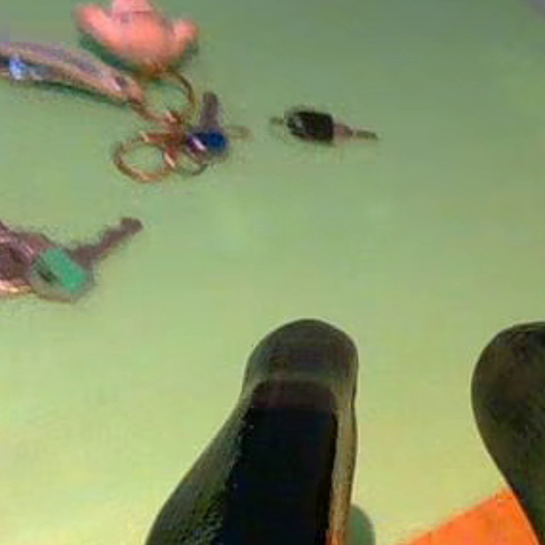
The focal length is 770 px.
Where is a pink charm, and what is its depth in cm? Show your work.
Location: (132, 29)
Edge pixels: (96, 5), (181, 55)
Size in the image = √((181 - 96)² + (55 - 5)²) = 99 px
Real size ≈ 4.0 cm
Depth = focal length · real size / size in the image = 770 · 4.0 / 99 = 31.1 cm
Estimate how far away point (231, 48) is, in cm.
36.0
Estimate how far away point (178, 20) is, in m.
0.340
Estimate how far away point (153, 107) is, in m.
0.323
